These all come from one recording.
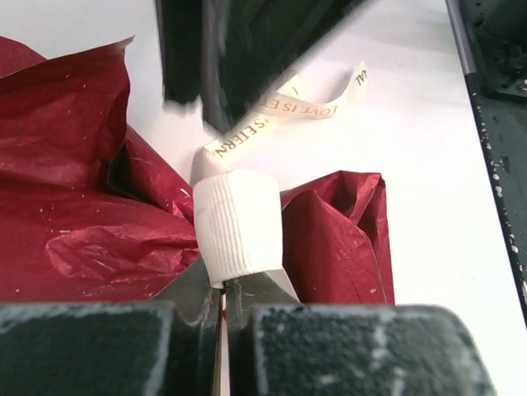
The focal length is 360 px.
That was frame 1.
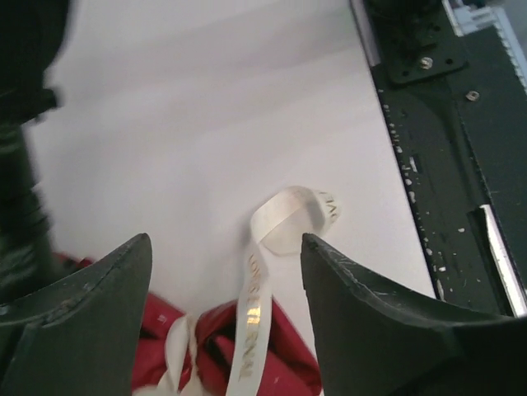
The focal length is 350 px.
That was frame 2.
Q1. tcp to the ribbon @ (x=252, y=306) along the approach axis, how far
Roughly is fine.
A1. 23 millimeters

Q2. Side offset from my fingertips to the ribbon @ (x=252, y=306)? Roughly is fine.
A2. 19 millimeters right

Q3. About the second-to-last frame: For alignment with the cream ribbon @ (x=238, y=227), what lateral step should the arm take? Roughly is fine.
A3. 4 millimeters right

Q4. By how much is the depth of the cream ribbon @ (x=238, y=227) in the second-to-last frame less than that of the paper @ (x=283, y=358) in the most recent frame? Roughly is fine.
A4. 193 millimeters

